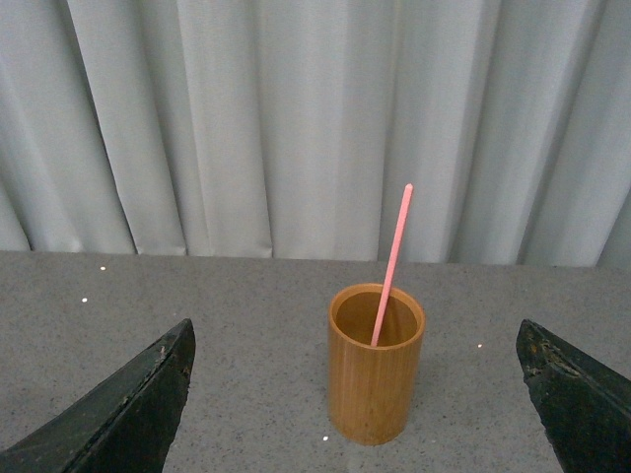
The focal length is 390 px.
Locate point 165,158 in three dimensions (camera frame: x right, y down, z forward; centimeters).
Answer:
(-21.9, -12.1, 56.8)

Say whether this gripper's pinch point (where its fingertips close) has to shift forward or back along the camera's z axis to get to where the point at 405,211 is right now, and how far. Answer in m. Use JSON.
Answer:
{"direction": "forward", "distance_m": 0.247}

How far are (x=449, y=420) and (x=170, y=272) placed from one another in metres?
0.434

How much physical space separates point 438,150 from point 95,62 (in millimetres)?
456

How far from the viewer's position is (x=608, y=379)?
75mm

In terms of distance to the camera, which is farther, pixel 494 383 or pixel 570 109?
pixel 570 109

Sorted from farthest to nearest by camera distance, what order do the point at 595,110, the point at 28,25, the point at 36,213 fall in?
the point at 36,213 → the point at 595,110 → the point at 28,25

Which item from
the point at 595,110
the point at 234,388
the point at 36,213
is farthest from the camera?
the point at 36,213

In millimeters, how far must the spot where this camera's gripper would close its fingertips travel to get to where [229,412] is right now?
345

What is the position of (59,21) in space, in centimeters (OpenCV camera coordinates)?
(-31.7, -27.3, 48.2)

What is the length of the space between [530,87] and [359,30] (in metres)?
0.243

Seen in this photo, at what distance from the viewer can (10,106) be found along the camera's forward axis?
540 mm

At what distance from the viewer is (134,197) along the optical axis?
579 millimetres

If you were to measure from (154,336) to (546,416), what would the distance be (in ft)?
1.570

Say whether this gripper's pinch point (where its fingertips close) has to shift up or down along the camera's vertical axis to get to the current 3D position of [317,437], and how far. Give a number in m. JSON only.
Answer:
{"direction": "down", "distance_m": 0.165}

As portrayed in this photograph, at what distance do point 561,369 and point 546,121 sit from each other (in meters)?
0.537

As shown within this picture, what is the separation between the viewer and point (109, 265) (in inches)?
24.16

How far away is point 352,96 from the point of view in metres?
0.499

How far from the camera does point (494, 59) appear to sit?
0.518 metres

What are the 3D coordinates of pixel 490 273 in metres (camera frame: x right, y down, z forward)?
(0.268, 0.049, 0.600)

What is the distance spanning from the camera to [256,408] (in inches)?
15.75

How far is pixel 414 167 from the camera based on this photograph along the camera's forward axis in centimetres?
57.5

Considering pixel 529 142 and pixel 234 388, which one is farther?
pixel 529 142

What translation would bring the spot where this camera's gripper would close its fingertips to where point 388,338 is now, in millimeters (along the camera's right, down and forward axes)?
(62, 71, 278)

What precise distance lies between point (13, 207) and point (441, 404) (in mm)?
707

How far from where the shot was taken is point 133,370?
0.078 meters

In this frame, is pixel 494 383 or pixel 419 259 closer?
pixel 494 383
